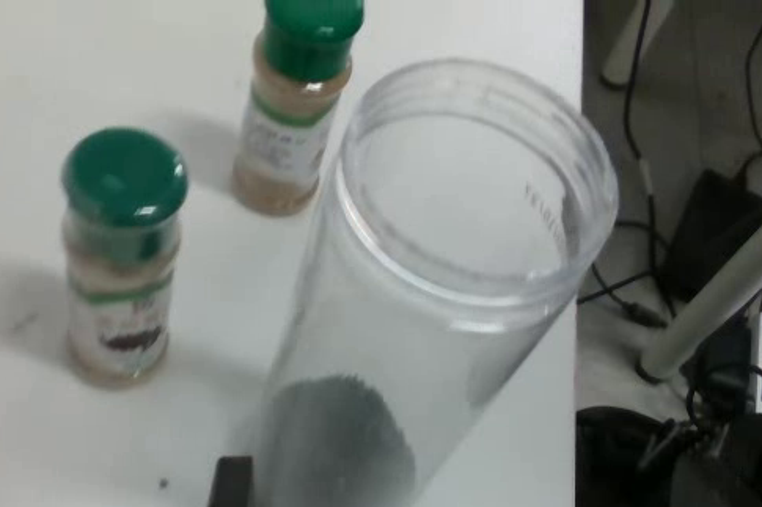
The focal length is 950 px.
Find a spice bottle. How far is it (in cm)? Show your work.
Position in the image: (302, 46)
Edges: (251, 92), (334, 111)
Size in the image = sqrt((334 - 251)**2 + (111 - 92)**2) = 85 px
Actual size ~ 3.2 cm
Distance from the camera = focal length * actual size / size in the image = 950 * 3.2 / 85 = 35.8 cm
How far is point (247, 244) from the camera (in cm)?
40.5
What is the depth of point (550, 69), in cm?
48.9
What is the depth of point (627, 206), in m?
1.190
